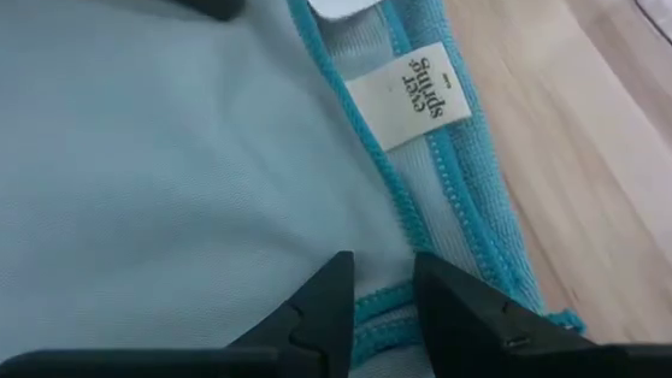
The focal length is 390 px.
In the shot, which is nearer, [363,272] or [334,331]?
[334,331]

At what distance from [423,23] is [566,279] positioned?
3.99 inches

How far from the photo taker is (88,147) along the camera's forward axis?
11.1 cm

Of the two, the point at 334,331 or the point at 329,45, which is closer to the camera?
the point at 334,331

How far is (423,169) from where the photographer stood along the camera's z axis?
4.65 inches

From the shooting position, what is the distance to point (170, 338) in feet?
0.32

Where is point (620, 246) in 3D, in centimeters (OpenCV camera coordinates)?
(10.8, 2.2, 14.3)

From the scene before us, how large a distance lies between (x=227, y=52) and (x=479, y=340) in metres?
0.12

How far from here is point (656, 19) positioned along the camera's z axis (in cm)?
22.6

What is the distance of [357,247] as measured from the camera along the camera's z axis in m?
0.11

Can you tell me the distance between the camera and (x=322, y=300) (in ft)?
0.24

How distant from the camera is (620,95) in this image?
0.610 feet

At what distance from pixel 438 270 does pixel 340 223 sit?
0.115 ft

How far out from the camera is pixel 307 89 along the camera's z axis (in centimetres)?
12.9

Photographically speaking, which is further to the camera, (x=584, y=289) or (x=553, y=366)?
(x=584, y=289)

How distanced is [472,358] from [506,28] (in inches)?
6.80

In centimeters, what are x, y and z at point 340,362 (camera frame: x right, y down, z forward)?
(0.1, 3.3, 7.3)

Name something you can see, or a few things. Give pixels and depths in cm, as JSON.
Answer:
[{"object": "small sewn label", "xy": [414, 95], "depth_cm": 12.4}]
